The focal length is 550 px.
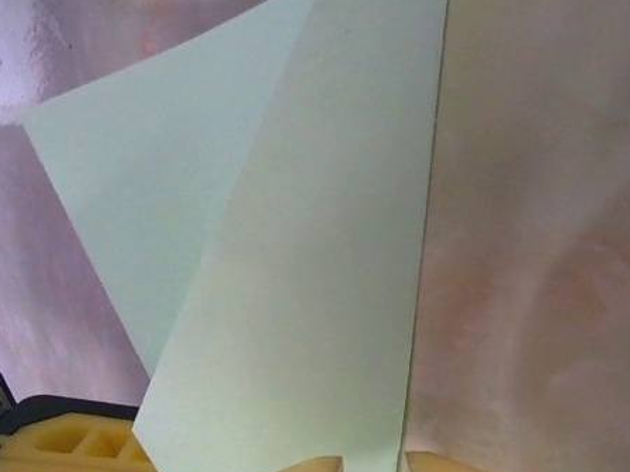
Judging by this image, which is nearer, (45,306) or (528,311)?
(528,311)

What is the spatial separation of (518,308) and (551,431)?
1.9 cm

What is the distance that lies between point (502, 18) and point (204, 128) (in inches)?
2.59

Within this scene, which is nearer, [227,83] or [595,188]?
[595,188]

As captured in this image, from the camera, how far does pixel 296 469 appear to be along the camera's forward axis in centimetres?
8.3

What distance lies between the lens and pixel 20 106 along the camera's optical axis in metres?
0.214

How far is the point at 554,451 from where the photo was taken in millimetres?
75

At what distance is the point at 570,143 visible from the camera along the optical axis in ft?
0.210

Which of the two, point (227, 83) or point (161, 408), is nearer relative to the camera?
point (227, 83)

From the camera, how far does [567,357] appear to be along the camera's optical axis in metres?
0.071

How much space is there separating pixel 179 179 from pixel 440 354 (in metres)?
0.073

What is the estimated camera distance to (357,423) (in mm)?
103

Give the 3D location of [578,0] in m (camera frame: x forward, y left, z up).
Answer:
(0.060, -0.029, 0.026)

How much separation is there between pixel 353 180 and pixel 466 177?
20 millimetres

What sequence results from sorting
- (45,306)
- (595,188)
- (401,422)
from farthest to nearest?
(45,306), (401,422), (595,188)

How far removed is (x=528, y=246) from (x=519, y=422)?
0.028m

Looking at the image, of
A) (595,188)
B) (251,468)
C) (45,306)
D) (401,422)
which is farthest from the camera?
(45,306)

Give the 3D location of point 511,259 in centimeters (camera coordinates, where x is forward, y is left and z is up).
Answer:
(7.4, -2.7, -0.3)

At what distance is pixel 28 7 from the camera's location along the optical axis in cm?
18.2

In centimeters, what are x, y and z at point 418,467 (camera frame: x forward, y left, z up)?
(8.0, -1.6, -3.5)

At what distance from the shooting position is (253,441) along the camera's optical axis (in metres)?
0.120

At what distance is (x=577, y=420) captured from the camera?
7.2 centimetres

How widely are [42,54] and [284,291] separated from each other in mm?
132
